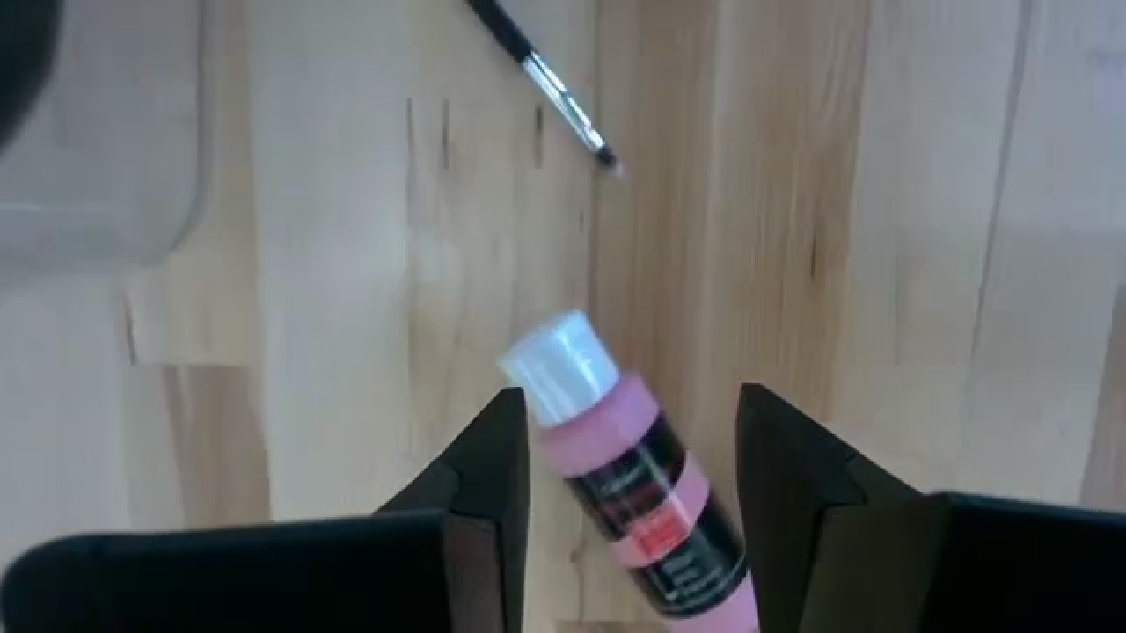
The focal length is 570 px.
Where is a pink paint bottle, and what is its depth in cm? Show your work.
Location: (627, 466)
Edges: (591, 516), (686, 452)
Size in pixels = √((686 - 591)² + (516 - 452)²) = 115 px
Actual size ≈ 3.1 cm
Depth = focal length × actual size / size in pixels = 570 × 3.1 / 115 = 15.4 cm
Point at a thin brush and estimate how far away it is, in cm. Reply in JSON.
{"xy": [576, 116], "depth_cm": 16.4}
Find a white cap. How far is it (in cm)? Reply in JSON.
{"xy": [560, 366], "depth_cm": 15.2}
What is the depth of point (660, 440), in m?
0.154
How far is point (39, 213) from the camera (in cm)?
16.5
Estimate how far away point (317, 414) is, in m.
0.177
